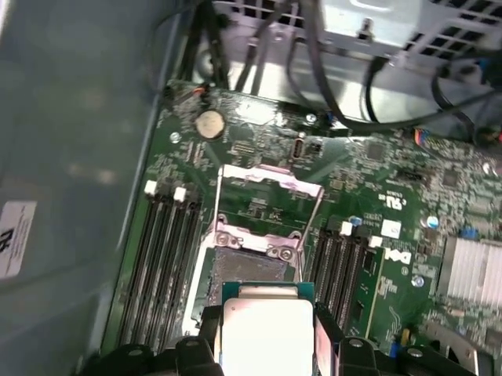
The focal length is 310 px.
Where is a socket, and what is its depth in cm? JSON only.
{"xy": [247, 270], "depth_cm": 22.1}
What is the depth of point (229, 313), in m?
0.144
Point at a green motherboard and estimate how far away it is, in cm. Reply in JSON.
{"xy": [376, 157], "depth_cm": 22.8}
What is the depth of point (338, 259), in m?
0.220
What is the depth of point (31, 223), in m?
0.124
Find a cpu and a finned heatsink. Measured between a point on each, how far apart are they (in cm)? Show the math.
Cpu: at (266, 324), depth ≈ 14.3 cm
Finned heatsink: at (471, 270), depth ≈ 21.3 cm
Gap in the image plane ≈ 14.5 cm
Depth gap = 21.3 − 14.3 = 7.0 cm
Distance = √(gap in the image plane² + depth gap²) = √(14.5² + 7.0²) = 16.1 cm
